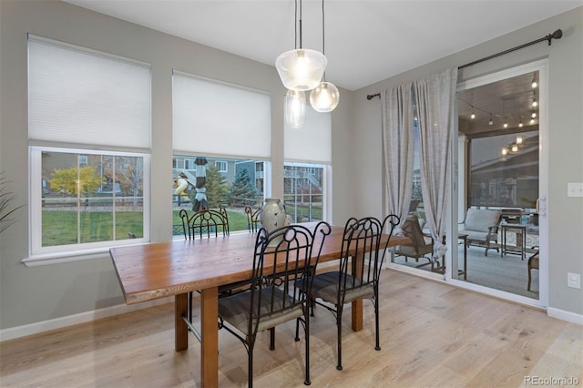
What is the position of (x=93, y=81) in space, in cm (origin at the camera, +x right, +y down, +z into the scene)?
(-185, -105, 262)

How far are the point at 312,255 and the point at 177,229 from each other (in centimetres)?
197

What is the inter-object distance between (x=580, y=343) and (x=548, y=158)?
1639 mm

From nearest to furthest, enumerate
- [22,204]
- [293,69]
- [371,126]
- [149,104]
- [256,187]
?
1. [293,69]
2. [22,204]
3. [149,104]
4. [256,187]
5. [371,126]

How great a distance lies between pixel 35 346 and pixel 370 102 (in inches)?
187

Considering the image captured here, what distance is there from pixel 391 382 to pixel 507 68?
3.33m

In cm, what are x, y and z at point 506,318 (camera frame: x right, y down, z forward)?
(202, 116, 262)

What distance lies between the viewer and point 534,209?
9.68 feet

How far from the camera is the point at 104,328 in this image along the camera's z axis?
97.1 inches

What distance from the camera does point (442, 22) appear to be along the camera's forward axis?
9.23ft

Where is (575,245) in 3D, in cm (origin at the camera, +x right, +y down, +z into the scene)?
(261, 47, 258)

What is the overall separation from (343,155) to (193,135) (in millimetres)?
2466

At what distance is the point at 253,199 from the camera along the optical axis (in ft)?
12.2

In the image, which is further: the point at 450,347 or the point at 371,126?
the point at 371,126

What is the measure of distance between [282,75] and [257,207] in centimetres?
198

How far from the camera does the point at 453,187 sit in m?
3.54

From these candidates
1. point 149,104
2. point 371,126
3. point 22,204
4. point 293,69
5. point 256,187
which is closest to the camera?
point 293,69

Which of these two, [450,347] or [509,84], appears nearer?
[450,347]

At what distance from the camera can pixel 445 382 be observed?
1757 mm

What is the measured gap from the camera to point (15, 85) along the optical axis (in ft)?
7.50

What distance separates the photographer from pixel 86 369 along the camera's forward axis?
1.91 m

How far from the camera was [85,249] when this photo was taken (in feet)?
8.70

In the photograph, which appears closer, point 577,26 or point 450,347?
point 450,347
